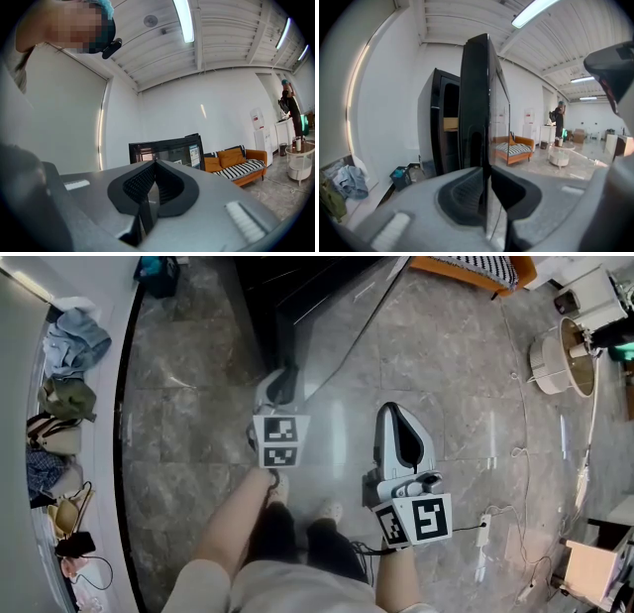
What is the depth value of the open cabinet @ (441, 120)? Reply in plain English.
Roughly 0.19 meters from the viewpoint.

Checking: how far is the point at (544, 127) from my camera right now? Reply in plain English.
The point at (544, 127) sits about 2.17 meters away.

Could you estimate how far the point at (514, 130) is from the camera? Reply in plain English.
Around 1.96 meters.

